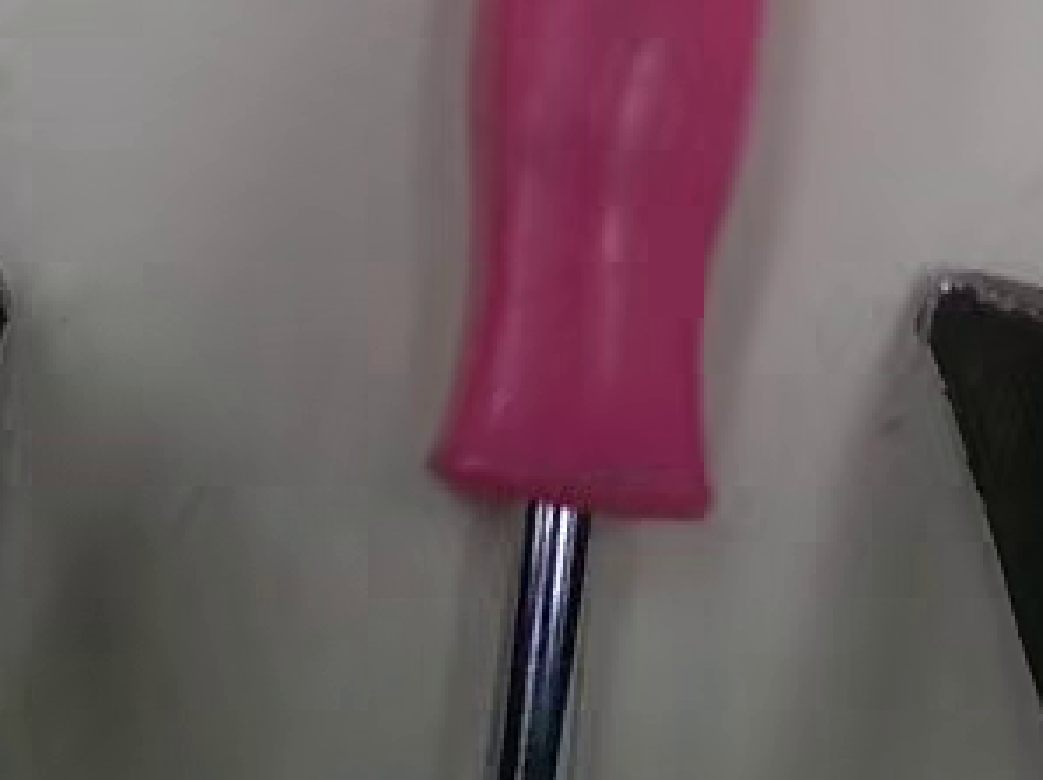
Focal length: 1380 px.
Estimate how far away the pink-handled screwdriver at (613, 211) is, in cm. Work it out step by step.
Physical size ≈ 1.7 cm
Endpoints: (476, 197), (716, 223)
Apparent size = √((716 − 476)² + (223 − 197)²) = 241 px
Distance from the camera = focal length × physical size ÷ apparent size = 1380 × 1.7 ÷ 241 = 9.7 cm
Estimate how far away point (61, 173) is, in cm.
10.6
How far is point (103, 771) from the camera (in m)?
0.095
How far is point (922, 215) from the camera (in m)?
0.103
